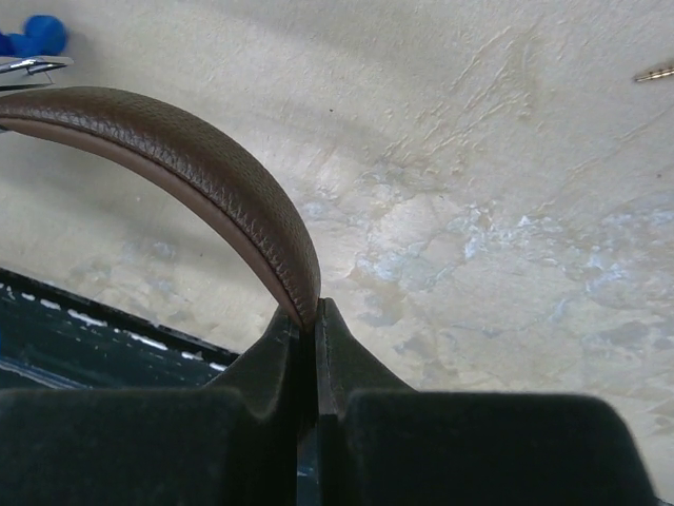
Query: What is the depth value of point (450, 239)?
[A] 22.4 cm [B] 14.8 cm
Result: [A]
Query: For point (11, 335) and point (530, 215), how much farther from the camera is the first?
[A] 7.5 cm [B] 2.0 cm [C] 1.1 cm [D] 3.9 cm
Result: [A]
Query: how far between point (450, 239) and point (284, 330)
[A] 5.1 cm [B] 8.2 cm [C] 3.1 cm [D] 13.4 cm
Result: [D]
